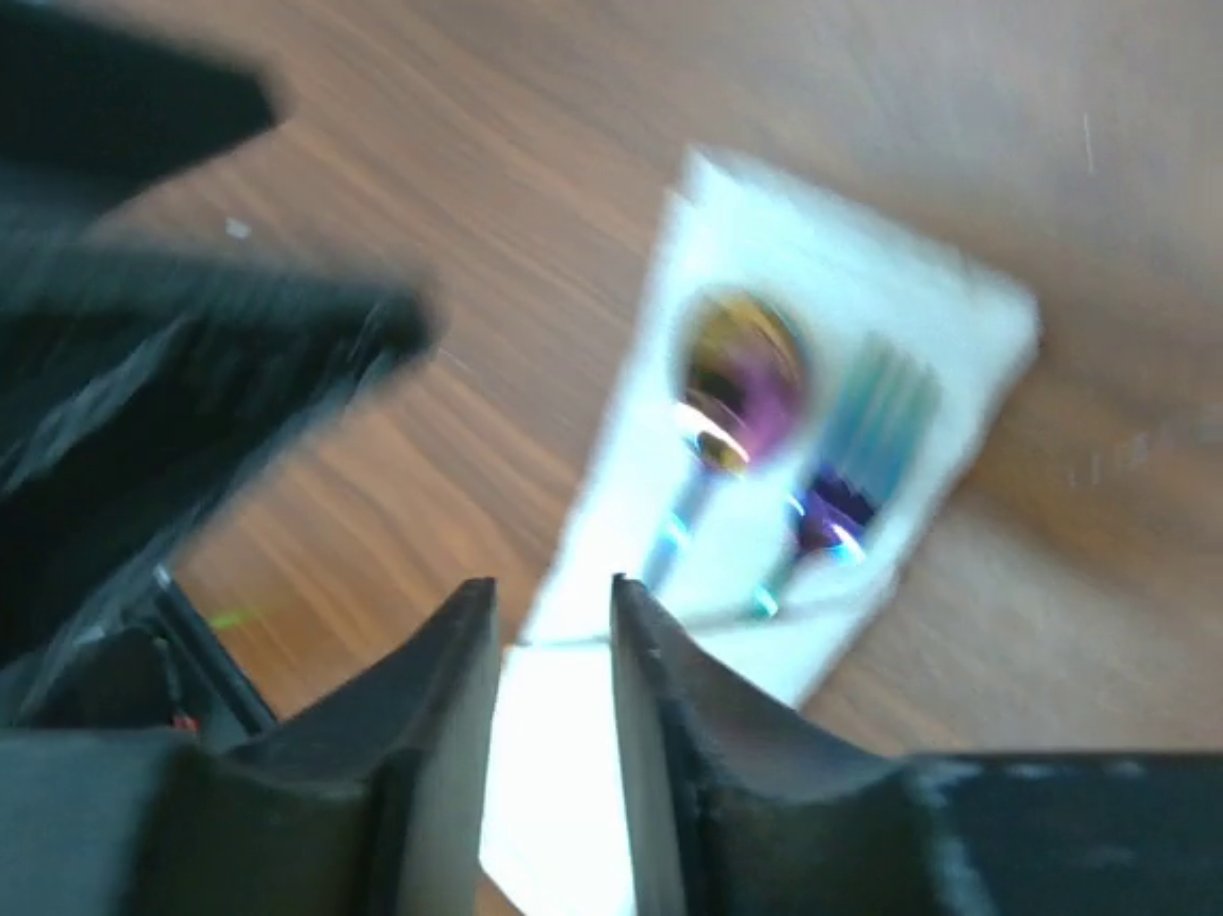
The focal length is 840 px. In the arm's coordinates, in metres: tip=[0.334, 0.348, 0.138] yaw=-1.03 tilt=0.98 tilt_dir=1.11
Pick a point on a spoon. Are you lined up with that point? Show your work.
Spoon: at (742, 397)
Where the gripper would land, going straight down: (787, 530)
Gap right in the image ~ -0.009 m
Gap up in the image ~ 0.036 m
Image right, in the arm's axes = (cos(yaw), sin(yaw)) = (cos(-1.03), sin(-1.03)) = (0.515, -0.857)
Image up, in the arm's axes = (-sin(yaw), cos(yaw)) = (0.857, 0.515)
Move = gap right * image right + gap up * image up = -0.009 * (0.515, -0.857) + 0.036 * (0.857, 0.515) = (0.026, 0.026) m
Target = tip + move = (0.334, 0.348) + (0.026, 0.026) = (0.360, 0.374) m
Distance to move = sqrt(0.026**2 + 0.026**2) = 0.037 m
Lined up (within 0.02 m)? 0.037 >= 0.02, so no
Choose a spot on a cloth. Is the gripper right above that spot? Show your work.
Cloth: at (851, 273)
Where the gripper would land, going straight down: (787, 530)
Gap right in the image ~ 0.021 m
Gap up in the image ~ 0.064 m
Image right, in the arm's axes = (cos(yaw), sin(yaw)) = (cos(-1.03), sin(-1.03)) = (0.515, -0.857)
Image up, in the arm's axes = (-sin(yaw), cos(yaw)) = (0.857, 0.515)
Move = gap right * image right + gap up * image up = 0.021 * (0.515, -0.857) + 0.064 * (0.857, 0.515) = (0.066, 0.015) m
Target = tip + move = (0.334, 0.348) + (0.066, 0.015) = (0.400, 0.363) m
Distance to move = sqrt(0.066**2 + 0.015**2) = 0.068 m
Lined up (within 0.02 m)? 0.068 >= 0.02, so no
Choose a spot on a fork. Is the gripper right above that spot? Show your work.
Fork: at (889, 401)
Where the gripper would land, going straight down: (787, 530)
Gap right in the image ~ 0.028 m
Gap up in the image ~ 0.035 m
Image right, in the arm's axes = (cos(yaw), sin(yaw)) = (cos(-1.03), sin(-1.03)) = (0.515, -0.857)
Image up, in the arm's axes = (-sin(yaw), cos(yaw)) = (0.857, 0.515)
Move = gap right * image right + gap up * image up = 0.028 * (0.515, -0.857) + 0.035 * (0.857, 0.515) = (0.044, -0.006) m
Target = tip + move = (0.334, 0.348) + (0.044, -0.006) = (0.378, 0.342) m
Distance to move = sqrt(0.044**2 + (-0.006)**2) = 0.044 m
Lined up (within 0.02 m)? 0.044 >= 0.02, so no
